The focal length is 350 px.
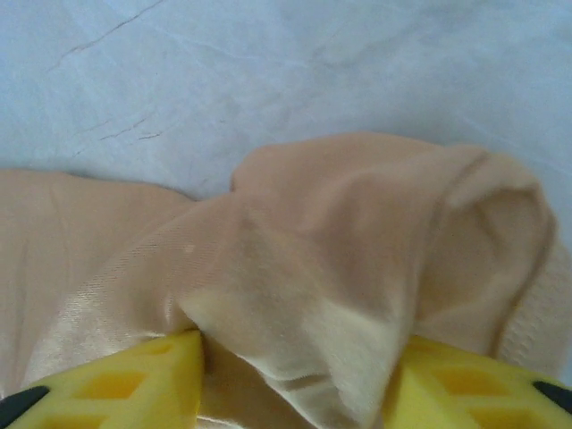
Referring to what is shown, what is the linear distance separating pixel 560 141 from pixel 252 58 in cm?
7.9

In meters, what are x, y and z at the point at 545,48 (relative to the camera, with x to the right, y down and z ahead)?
(0.056, -0.036, 0.075)

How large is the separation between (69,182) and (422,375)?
140 millimetres

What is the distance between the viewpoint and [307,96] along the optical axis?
0.315 feet

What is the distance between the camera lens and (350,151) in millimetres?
93

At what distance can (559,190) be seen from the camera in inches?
3.14

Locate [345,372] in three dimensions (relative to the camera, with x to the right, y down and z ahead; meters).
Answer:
(0.014, 0.035, 0.079)

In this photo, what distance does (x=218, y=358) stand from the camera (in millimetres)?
93

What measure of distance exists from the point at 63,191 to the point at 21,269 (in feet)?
0.160

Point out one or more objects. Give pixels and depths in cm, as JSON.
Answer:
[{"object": "t-shirt", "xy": [357, 223], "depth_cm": 8.1}]

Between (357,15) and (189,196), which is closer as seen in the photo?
(357,15)

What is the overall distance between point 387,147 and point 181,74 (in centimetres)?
6.7

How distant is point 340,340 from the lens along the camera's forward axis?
0.078 meters

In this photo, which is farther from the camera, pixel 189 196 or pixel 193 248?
pixel 189 196

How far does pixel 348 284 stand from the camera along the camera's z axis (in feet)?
0.253

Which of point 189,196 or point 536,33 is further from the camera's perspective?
point 189,196

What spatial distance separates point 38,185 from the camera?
0.479ft

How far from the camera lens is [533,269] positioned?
8.6cm
